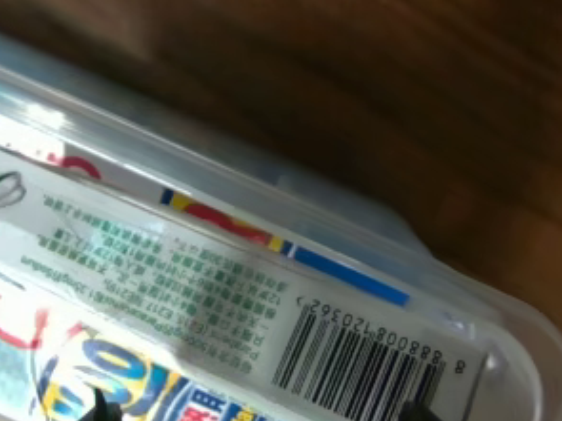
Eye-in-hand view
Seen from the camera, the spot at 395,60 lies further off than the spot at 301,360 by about 2.7 inches.
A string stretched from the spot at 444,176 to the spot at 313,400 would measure 4.1 inches.
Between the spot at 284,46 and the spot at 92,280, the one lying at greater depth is the spot at 284,46.
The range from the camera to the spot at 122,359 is 7.4 inches.
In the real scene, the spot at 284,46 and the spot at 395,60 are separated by 1.4 inches, point to point.
